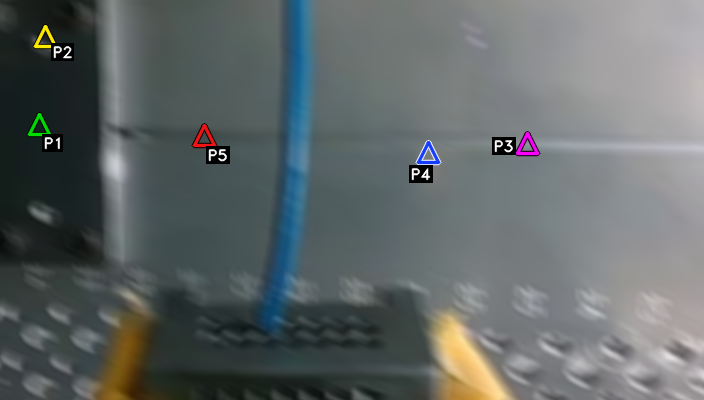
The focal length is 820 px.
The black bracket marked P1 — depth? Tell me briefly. Around 28.7 centimeters.
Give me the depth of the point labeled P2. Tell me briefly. 28.1 centimeters.
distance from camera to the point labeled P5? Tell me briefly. That's 28.8 centimeters.
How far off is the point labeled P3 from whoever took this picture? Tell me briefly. Somewhere near 28.3 centimeters.
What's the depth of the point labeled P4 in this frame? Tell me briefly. Estimated at 28.5 centimeters.
